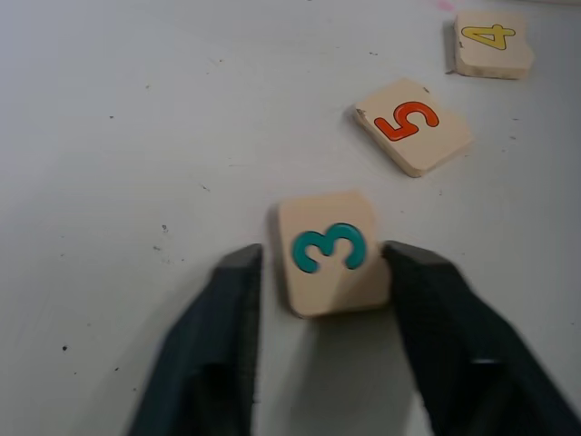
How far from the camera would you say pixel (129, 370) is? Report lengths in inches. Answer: 3.7 in
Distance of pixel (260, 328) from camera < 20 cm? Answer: yes
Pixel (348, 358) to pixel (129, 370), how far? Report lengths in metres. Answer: 0.058 m
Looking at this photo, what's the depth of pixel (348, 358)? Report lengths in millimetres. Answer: 93 mm
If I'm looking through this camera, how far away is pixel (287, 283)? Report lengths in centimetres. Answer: 10.3 cm
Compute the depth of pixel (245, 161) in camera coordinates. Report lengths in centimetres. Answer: 12.5 cm
